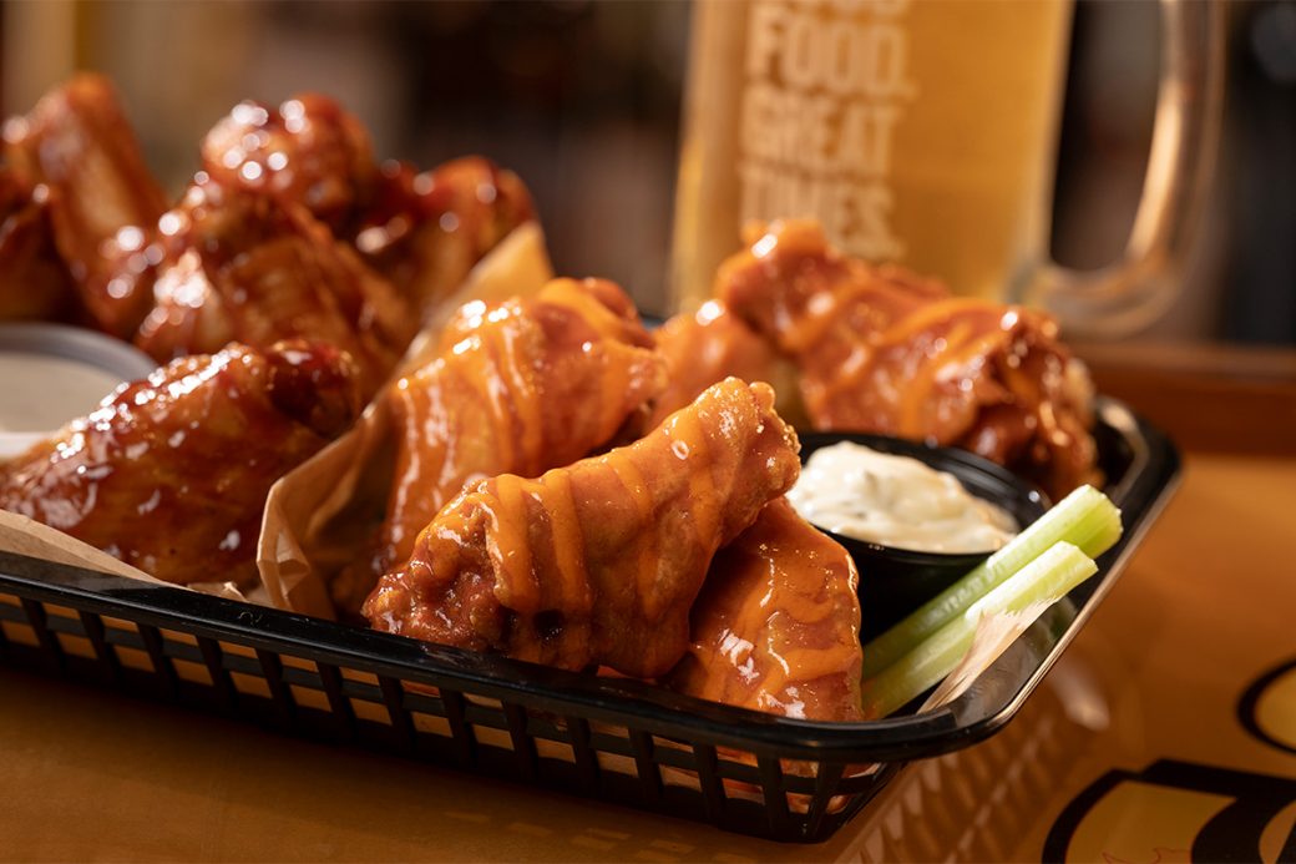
[request] Give the true size of the chicken wing flat near (593, 542) along its longest axis.
[reply] 84 millimetres
[request] Give me the range from the camera to the celery stick near (1041, 535).
[reply] 480 millimetres
[request] Can you tell whether the chicken wing flat near (593, 542) is broader than 20 millimetres?
[reply] Yes
[request] Tell me how far into the scene the creamy white dipping sauce near (897, 504) sits, measured from the camera.
[reply] 523 millimetres
